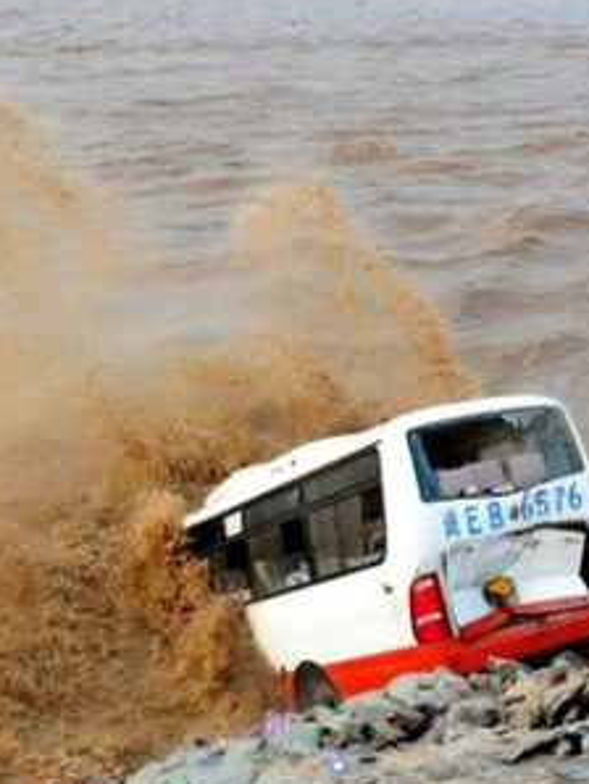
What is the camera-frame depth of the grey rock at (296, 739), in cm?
771.9
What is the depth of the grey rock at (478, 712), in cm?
780.9
